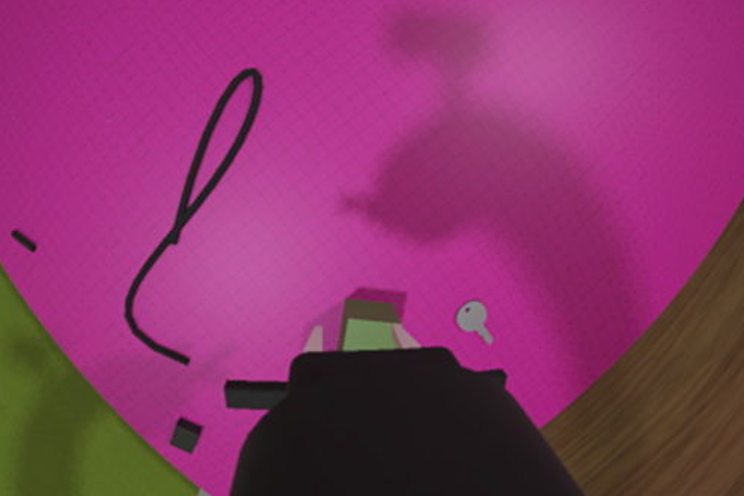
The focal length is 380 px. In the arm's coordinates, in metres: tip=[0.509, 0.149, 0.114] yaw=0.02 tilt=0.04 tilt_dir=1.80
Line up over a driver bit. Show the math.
Driver bit: pixel (23, 240)
Going straight down, the gripper lands at: (342, 262)
Gap right in the image: about -0.281 m
Gap up in the image: about 0.019 m
Image right, in the arm's axes = (cos(yaw), sin(yaw)) = (cos(0.02), sin(0.02)) = (1.000, 0.020)
Image up, in the arm's axes = (-sin(yaw), cos(yaw)) = (-0.020, 1.000)
Move = gap right * image right + gap up * image up = -0.281 * (1.000, 0.020) + 0.019 * (-0.020, 1.000) = (-0.281, 0.013) m
Target = tip + move = (0.509, 0.149) + (-0.281, 0.013) = (0.228, 0.162) m
Length of the move = sqrt((-0.281)^2 + 0.013^2) = 0.281 m
Lined up before the move (within 0.02 m)? 0.281 >= 0.02, so no
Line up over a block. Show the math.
Block: pixel (366, 326)
Going straight down, the gripper lands at: (342, 262)
Gap right in the image: about 0.013 m
Gap up in the image: about -0.033 m
Image right, in the arm's axes = (cos(yaw), sin(yaw)) = (cos(0.02), sin(0.02)) = (1.000, 0.020)
Image up, in the arm's axes = (-sin(yaw), cos(yaw)) = (-0.020, 1.000)
Move = gap right * image right + gap up * image up = 0.013 * (1.000, 0.020) + (-0.033) * (-0.020, 1.000) = (0.014, -0.033) m
Target = tip + move = (0.509, 0.149) + (0.014, -0.033) = (0.523, 0.116) m
Length of the move = sqrt(0.014^2 + (-0.033)^2) = 0.036 m
Lined up before the move (within 0.02 m)? 0.036 >= 0.02, so no
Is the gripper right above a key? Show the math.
Key: pixel (473, 318)
Going straight down, the gripper lands at: (342, 262)
Gap right in the image: about 0.104 m
Gap up in the image: about -0.047 m
Image right, in the arm's axes = (cos(yaw), sin(yaw)) = (cos(0.02), sin(0.02)) = (1.000, 0.020)
Image up, in the arm's axes = (-sin(yaw), cos(yaw)) = (-0.020, 1.000)
Move = gap right * image right + gap up * image up = 0.104 * (1.000, 0.020) + (-0.047) * (-0.020, 1.000) = (0.105, -0.045) m
Target = tip + move = (0.509, 0.149) + (0.105, -0.045) = (0.614, 0.104) m
Length of the move = sqrt(0.105^2 + (-0.045)^2) = 0.114 m
Lined up (within 0.02 m)? 0.114 >= 0.02, so no
